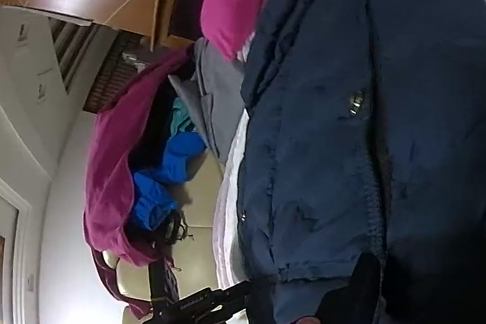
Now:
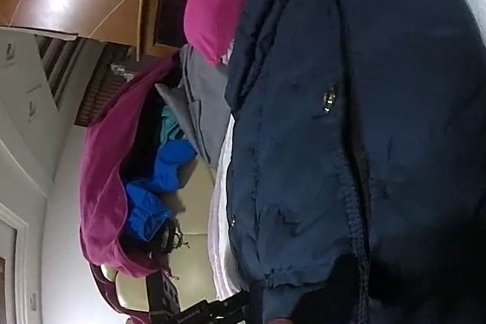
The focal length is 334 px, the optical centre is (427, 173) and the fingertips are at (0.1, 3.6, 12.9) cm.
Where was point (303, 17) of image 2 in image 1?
[329, 20]
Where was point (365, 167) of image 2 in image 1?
[387, 169]
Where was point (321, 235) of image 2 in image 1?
[340, 232]
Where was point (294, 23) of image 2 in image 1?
[319, 25]
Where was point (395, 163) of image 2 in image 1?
[416, 166]
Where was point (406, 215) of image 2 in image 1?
[422, 216]
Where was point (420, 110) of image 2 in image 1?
[448, 116]
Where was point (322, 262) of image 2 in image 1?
[338, 258]
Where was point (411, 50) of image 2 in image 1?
[440, 60]
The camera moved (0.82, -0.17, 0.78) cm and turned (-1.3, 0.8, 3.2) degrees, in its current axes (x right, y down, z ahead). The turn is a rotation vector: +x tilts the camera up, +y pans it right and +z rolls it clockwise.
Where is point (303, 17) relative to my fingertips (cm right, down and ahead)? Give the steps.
Match in image 1: (329, 20)
Lens distortion: too large to triangulate
Depth by eye ≈ 23.2 cm
Right of the camera ≈ -10.0 cm
Down from the camera ≈ -12.5 cm
Offset = (right, down, depth) − fingertips = (-10.0, -12.5, 23.2) − (0.1, 3.6, 12.9) = (-10.1, -16.1, 10.3) cm
Would the fingertips close on that exact spot? no
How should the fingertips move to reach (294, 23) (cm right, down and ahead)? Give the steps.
Match in image 1: (319, 25)
Lens distortion: too large to triangulate
Depth by eye ≈ 25.0 cm
Right of the camera ≈ -11.5 cm
Down from the camera ≈ -12.9 cm
Offset = (right, down, depth) − fingertips = (-11.5, -12.9, 25.0) − (0.1, 3.6, 12.9) = (-11.6, -16.5, 12.1) cm
Would the fingertips close on that exact spot? no
